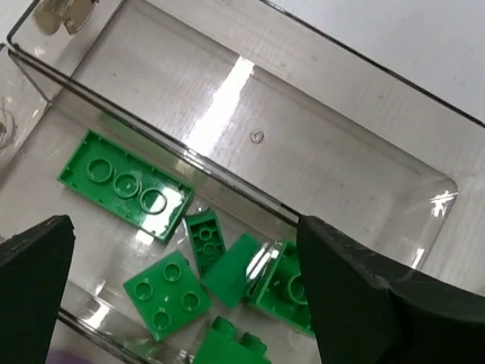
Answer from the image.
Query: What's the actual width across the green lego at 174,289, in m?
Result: 0.032m
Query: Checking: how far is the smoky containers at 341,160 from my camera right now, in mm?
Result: 244mm
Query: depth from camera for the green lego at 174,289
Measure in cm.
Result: 20.9cm
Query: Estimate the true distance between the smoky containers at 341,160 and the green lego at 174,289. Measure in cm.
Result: 11.6cm
